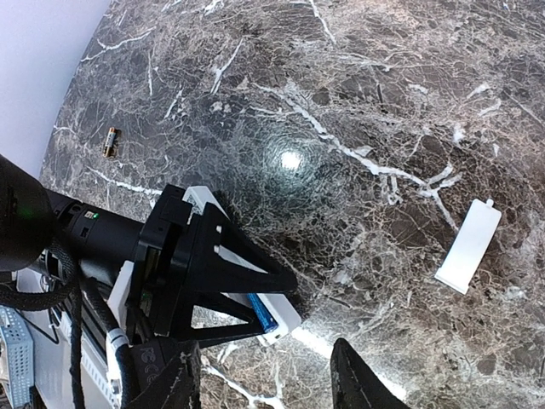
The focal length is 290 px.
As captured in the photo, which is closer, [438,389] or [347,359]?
[347,359]

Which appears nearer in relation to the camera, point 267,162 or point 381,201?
point 381,201

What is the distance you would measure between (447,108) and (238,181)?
0.186 metres

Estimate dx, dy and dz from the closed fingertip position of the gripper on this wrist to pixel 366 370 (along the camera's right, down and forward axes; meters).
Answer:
(0.028, -0.005, -0.024)

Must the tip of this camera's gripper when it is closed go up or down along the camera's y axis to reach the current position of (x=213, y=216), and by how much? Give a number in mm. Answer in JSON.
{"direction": "up", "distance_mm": 45}

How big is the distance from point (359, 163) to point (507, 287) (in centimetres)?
14.4

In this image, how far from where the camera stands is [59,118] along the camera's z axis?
51.8 cm

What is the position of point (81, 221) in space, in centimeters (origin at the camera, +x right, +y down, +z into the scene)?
(-11.1, 1.0, 15.2)

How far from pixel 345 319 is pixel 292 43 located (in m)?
0.246

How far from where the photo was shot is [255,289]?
166 millimetres

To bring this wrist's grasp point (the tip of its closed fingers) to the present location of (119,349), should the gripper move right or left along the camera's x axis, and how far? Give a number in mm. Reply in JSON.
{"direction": "left", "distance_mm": 61}

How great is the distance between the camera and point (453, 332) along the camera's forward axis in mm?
162

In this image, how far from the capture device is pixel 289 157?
0.239 metres

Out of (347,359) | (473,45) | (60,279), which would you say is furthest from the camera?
(473,45)

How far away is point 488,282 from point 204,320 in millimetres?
245

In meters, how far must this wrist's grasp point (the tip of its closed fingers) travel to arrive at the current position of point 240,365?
0.176

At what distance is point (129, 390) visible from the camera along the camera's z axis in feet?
0.297

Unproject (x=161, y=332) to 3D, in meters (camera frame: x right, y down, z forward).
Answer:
(-0.058, 0.072, 0.148)

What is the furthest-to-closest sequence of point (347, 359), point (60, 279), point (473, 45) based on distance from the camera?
point (473, 45) → point (60, 279) → point (347, 359)

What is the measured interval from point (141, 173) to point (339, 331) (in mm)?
278

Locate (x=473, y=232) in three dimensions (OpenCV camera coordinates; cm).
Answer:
(14.3, 1.8, 16.3)

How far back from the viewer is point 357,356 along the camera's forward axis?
77 millimetres

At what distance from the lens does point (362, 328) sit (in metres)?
0.195

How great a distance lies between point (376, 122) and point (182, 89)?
22.3 centimetres

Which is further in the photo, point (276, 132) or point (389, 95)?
point (276, 132)

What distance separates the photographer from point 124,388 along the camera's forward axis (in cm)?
9.0

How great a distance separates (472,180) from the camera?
16.8cm
